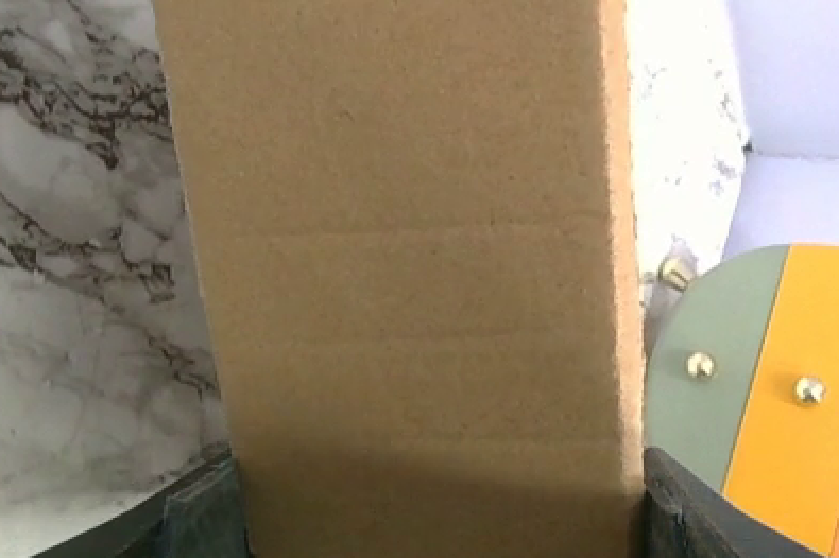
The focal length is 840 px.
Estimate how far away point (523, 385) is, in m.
0.12
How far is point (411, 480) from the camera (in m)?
0.12
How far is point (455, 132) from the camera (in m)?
0.11
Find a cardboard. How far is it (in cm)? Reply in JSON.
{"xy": [389, 18], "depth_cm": 10.4}
